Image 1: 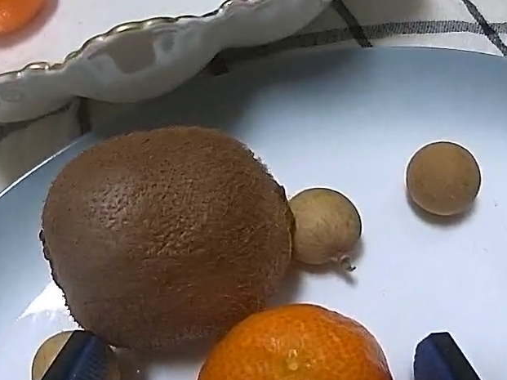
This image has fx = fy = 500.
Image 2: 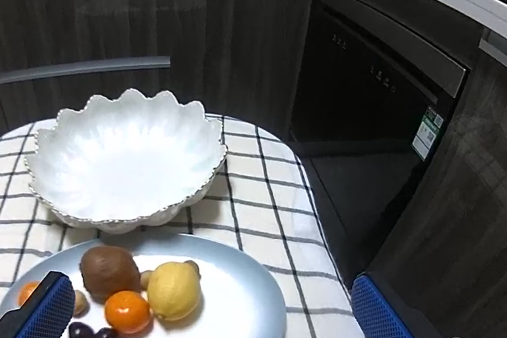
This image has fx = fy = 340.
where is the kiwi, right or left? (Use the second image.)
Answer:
Left
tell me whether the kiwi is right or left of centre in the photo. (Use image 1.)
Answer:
Left
